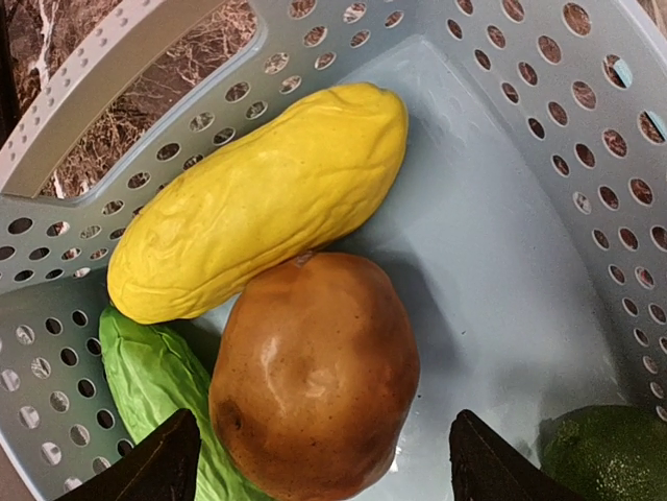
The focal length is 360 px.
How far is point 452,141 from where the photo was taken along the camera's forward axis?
12.4cm

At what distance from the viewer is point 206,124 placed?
0.342 feet

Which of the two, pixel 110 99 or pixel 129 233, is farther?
pixel 129 233

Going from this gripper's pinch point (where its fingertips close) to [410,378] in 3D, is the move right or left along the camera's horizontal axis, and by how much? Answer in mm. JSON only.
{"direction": "right", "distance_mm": 24}

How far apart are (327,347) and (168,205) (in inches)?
2.34

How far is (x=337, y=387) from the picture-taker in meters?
0.083

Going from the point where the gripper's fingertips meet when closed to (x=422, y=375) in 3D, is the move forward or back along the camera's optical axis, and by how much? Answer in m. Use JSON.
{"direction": "forward", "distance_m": 0.037}

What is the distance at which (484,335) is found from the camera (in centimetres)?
12.6

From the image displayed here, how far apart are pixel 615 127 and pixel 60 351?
0.658 ft

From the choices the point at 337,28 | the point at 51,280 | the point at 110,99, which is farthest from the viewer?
the point at 51,280

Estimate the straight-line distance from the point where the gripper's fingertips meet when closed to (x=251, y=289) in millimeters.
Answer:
47

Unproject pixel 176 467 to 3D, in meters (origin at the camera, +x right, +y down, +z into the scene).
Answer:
(-0.039, 0.057, 0.077)

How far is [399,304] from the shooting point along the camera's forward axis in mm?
106

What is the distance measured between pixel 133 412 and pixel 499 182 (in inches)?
6.28

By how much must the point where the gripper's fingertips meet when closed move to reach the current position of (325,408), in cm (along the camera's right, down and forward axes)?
(0.0, -1.3, -1.1)

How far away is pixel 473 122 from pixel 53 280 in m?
0.179

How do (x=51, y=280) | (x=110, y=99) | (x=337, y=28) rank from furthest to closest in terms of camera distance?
1. (x=51, y=280)
2. (x=337, y=28)
3. (x=110, y=99)

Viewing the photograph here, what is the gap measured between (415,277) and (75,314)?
5.76 inches

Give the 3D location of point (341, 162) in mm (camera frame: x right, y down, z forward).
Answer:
(4, -22, 88)

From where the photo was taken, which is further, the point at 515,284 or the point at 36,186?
the point at 515,284

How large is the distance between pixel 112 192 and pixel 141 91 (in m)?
0.079

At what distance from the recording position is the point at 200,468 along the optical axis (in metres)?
0.104

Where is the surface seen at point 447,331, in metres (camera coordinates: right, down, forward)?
(0.047, 0.030, 0.128)

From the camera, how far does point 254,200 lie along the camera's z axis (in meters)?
0.090

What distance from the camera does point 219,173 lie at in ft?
0.304

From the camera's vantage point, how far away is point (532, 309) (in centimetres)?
12.2

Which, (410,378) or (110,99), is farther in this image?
(410,378)
